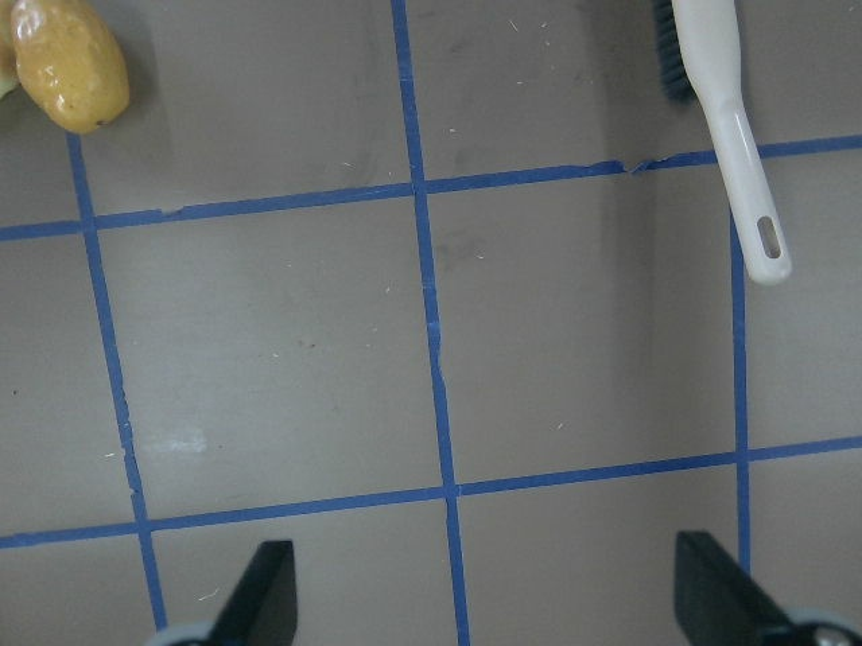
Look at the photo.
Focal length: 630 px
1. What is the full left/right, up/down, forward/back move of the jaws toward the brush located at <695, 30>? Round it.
16 cm to the right, then 22 cm up, then 27 cm forward
